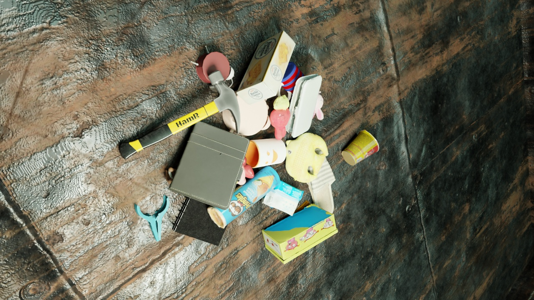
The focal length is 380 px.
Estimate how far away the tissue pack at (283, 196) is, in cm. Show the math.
Endpoints: (266, 194), (296, 208)
Real size ≈ 10.8 cm
Size in pixels = sqrt((296 - 266)^2 + (208 - 194)^2) = 33 px
Distance from the camera = focal length * real size / size in pixels = 380 * 10.8 / 33 = 124.4 cm
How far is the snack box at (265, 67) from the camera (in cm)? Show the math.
Endpoints: (283, 31), (249, 104)
Real size ≈ 22.6 cm
Size in pixels = sqrt((283 - 249)^2 + (104 - 31)^2) = 81 px
Distance from the camera = focal length * real size / size in pixels = 380 * 22.6 / 81 = 106.0 cm
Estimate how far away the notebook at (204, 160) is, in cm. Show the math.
Endpoints: (223, 130), (197, 200)
Real size ≈ 19.9 cm
Size in pixels = sqrt((223 - 197)^2 + (200 - 130)^2) = 75 px
Distance from the camera = focal length * real size / size in pixels = 380 * 19.9 / 75 = 100.8 cm
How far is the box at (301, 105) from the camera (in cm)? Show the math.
Endpoints: (310, 74), (295, 137)
Real size ≈ 20.2 cm
Size in pixels = sqrt((310 - 295)^2 + (137 - 74)^2) = 65 px
Distance from the camera = focal length * real size / size in pixels = 380 * 20.2 / 65 = 118.1 cm
